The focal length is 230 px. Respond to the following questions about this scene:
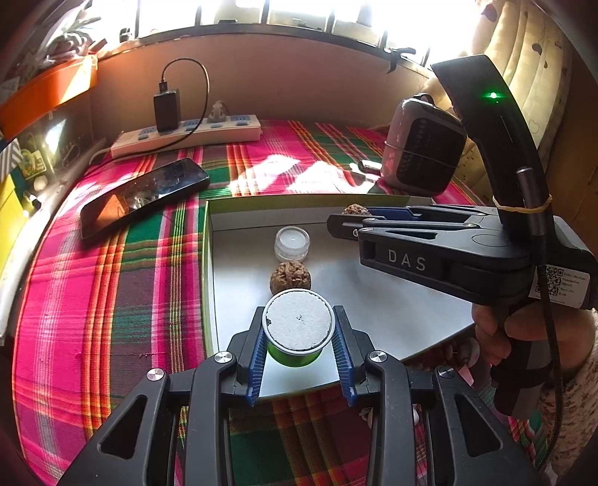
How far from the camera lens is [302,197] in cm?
19.3

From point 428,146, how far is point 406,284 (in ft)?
0.615

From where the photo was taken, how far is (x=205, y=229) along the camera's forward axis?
149mm

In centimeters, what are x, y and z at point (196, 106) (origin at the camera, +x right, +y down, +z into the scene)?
(-21.9, -31.4, 38.0)

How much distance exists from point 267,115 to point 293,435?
1.769ft

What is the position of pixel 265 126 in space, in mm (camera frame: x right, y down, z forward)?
(-65, -246, 391)

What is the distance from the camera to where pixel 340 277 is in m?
0.185

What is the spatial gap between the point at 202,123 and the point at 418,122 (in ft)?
1.068

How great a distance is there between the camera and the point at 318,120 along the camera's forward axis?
0.468 meters

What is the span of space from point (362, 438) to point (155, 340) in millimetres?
151

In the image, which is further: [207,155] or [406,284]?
[207,155]

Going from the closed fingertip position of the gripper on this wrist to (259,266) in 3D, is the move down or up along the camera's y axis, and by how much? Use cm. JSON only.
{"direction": "up", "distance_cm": 2.5}

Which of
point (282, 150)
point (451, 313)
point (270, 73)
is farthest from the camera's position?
point (270, 73)

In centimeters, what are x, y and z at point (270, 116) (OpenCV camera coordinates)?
(-6.4, -30.7, 44.6)

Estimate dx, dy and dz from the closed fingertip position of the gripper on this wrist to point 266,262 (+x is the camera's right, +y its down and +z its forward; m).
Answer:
(-0.026, -0.028, 0.051)

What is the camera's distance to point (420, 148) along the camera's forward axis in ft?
0.800

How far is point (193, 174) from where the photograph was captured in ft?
0.767

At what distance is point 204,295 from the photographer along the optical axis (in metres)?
0.118

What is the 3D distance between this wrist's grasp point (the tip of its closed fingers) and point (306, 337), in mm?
33

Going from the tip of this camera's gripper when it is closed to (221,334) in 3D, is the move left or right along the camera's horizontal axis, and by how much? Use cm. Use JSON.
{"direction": "left", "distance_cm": 5.0}

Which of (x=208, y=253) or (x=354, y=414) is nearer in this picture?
(x=354, y=414)

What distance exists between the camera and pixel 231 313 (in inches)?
5.88

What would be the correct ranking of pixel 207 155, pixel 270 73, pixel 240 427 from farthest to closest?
pixel 270 73, pixel 207 155, pixel 240 427

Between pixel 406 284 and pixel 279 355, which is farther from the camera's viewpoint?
pixel 406 284

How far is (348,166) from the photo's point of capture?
320 millimetres

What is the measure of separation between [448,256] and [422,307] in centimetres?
12.6

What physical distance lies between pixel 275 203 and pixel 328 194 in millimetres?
47
